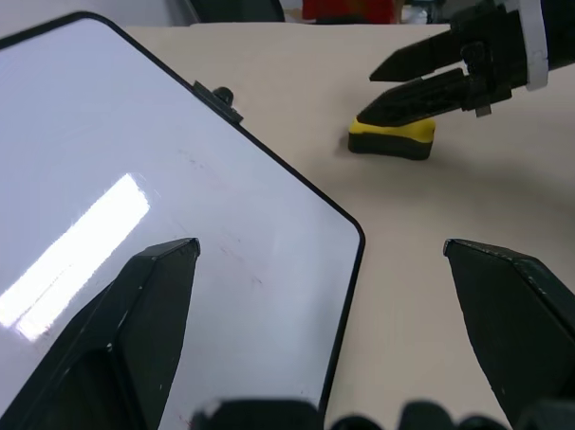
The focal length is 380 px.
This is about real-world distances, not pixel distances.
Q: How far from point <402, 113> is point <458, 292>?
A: 19.4 centimetres
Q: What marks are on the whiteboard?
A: It has a few faint reddish smudges.
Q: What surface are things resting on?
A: They are resting on a plain, light beige tabletop.
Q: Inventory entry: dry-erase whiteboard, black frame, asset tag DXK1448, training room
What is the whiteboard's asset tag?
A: DXK1448
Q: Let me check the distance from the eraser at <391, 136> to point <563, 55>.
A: 12.3 centimetres
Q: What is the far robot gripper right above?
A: The yellow and black eraser
